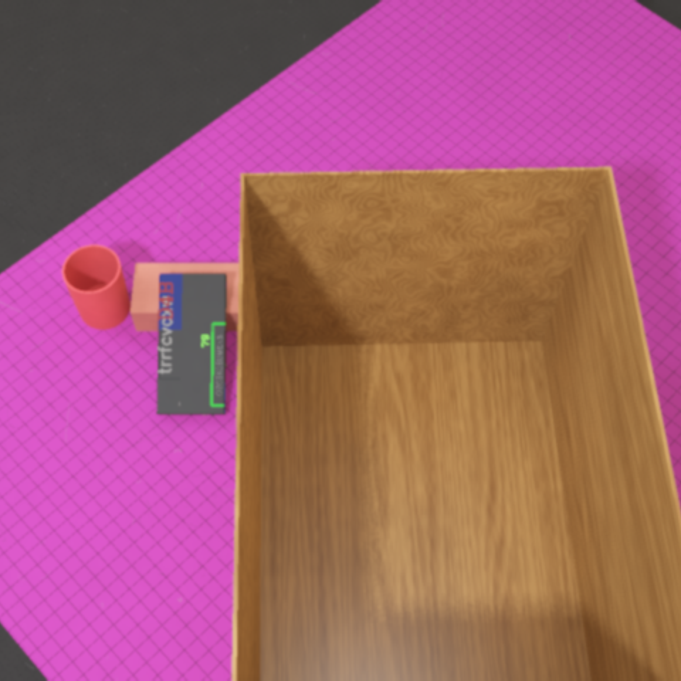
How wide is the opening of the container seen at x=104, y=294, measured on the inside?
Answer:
42 millimetres.
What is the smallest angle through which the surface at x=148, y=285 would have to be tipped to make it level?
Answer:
0 degrees.
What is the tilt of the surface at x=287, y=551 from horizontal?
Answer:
0 degrees.
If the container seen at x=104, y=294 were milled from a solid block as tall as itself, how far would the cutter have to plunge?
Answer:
53 millimetres.
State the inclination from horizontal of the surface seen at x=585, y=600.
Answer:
88 degrees.
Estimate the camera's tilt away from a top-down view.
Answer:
29 degrees.
